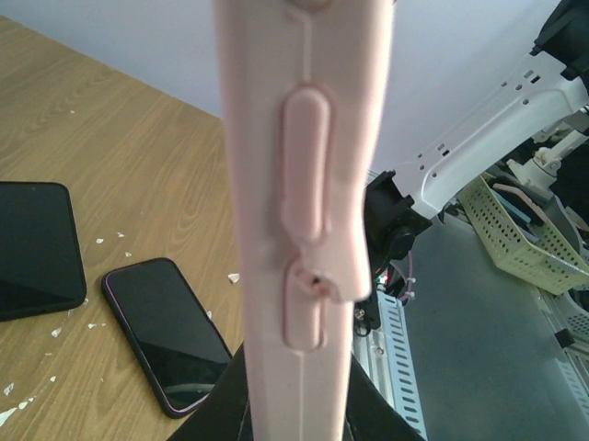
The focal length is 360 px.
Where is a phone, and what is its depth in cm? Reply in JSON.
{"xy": [182, 354], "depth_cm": 32.5}
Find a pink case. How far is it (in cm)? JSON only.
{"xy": [304, 71], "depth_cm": 4.0}
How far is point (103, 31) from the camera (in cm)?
61.8
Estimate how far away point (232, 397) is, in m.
0.060
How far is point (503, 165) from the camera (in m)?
1.273
